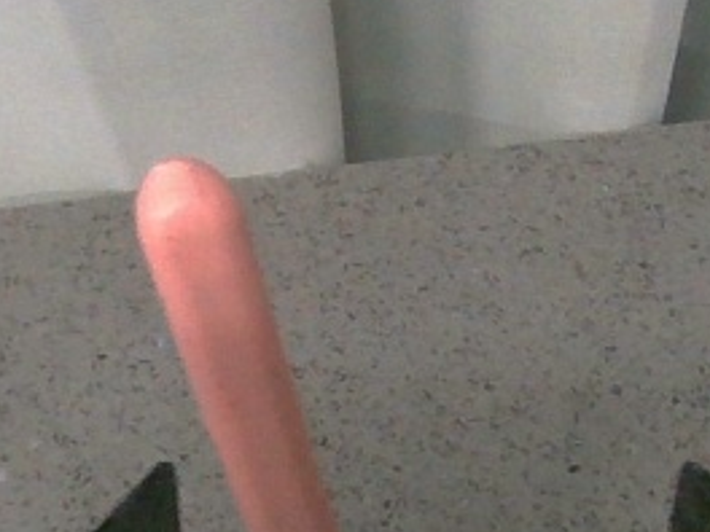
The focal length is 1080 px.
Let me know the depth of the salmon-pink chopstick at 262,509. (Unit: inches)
Roughly 3.2 in from the viewpoint.

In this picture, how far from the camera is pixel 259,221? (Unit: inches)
Roughly 13.1 in from the viewpoint.

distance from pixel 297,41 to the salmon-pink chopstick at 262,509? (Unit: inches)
It comes to 9.7 in.

